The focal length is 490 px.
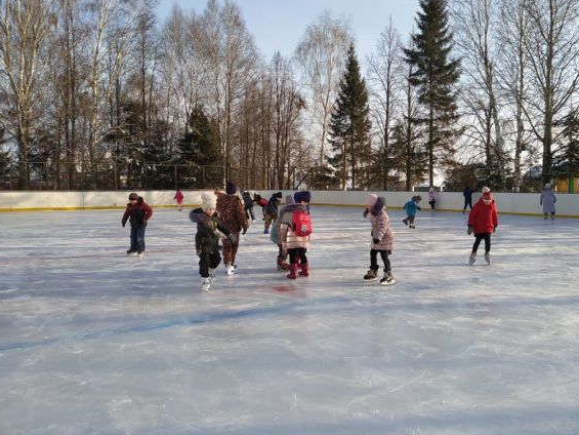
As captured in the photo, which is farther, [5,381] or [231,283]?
[231,283]

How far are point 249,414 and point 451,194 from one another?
23.1 m

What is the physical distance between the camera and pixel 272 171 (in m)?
39.7

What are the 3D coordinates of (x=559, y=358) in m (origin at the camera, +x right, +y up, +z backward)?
(2.03, -1.06, -3.62)

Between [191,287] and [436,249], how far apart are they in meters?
5.58

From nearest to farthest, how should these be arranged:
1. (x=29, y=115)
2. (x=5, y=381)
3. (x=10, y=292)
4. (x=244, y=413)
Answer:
(x=244, y=413)
(x=5, y=381)
(x=10, y=292)
(x=29, y=115)

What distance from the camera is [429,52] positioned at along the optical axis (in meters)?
30.0

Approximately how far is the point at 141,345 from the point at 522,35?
24067 mm

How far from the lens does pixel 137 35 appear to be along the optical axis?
28.3 m

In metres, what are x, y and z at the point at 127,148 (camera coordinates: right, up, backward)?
(-9.65, 4.14, -30.02)

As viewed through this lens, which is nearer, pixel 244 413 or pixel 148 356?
pixel 244 413

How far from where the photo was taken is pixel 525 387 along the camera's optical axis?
308 centimetres

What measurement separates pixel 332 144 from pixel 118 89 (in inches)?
597

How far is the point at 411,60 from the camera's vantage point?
3085 centimetres

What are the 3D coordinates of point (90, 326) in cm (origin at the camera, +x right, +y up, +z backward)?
(-184, -101, -468)

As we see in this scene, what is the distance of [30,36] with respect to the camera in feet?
80.5

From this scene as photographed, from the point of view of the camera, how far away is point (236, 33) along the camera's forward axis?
31.4 meters

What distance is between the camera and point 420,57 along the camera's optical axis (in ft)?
99.6

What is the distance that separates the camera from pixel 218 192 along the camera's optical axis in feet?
26.1

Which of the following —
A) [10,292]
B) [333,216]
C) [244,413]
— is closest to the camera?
[244,413]

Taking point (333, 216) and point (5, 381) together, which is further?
point (333, 216)

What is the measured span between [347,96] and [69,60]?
18.0 meters

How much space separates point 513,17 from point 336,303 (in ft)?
74.3
